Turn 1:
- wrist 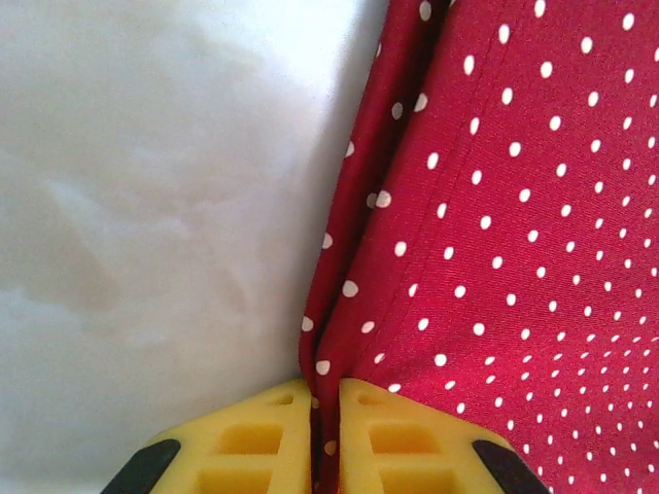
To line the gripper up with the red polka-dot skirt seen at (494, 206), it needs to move 3.6 cm right.
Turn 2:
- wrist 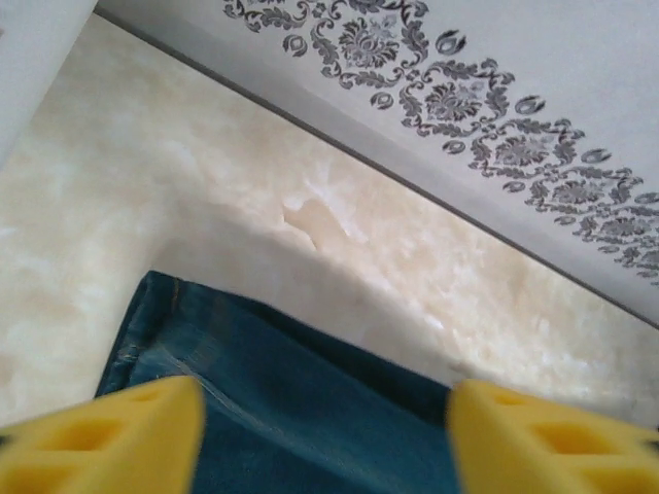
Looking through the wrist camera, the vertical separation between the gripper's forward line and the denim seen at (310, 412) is 11.0 cm down.
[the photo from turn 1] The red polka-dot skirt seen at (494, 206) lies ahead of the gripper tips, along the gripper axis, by 1.4 cm.
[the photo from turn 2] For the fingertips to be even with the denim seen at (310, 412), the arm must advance 9.5 cm.
